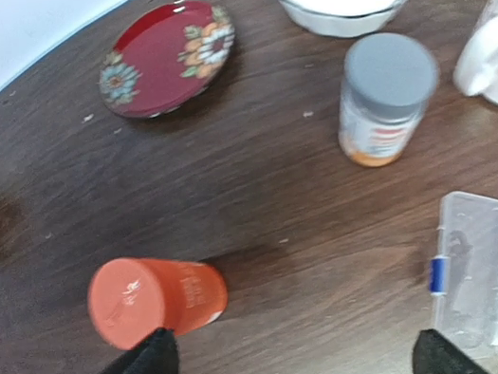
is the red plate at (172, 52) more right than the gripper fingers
No.
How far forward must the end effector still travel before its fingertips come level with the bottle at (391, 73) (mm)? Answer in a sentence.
In the pointing direction, the distance still to close between the jaws and the bottle at (391, 73) is 113 mm.
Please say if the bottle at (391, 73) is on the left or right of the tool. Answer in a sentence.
With respect to the fingers, the bottle at (391, 73) is located on the right.
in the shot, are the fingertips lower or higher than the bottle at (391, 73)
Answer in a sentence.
The fingertips are lower in the shot.
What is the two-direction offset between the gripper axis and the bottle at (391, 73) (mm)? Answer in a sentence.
In the end effector's frame, pointing the fingers straight at the bottle at (391, 73) calls for a shift of 52 mm to the right and 75 mm up.
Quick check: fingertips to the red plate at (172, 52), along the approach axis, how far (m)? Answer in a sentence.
Along the gripper's pointing direction, the red plate at (172, 52) lies ahead of the fingertips by 0.279 m.
